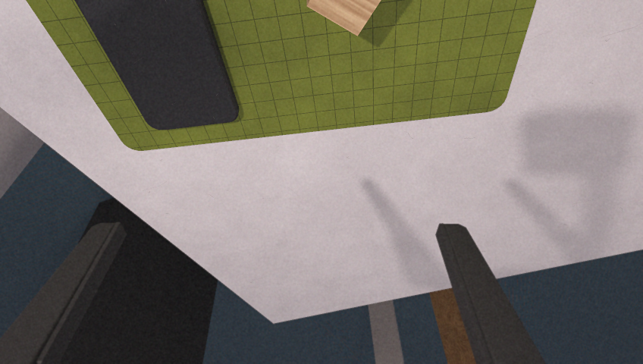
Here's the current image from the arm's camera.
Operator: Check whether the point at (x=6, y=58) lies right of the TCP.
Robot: Nope.
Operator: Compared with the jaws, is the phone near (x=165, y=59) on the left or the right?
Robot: Left.
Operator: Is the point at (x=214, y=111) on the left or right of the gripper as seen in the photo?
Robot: Left.
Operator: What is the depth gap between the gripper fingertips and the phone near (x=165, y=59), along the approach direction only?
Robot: About 16.8 cm.
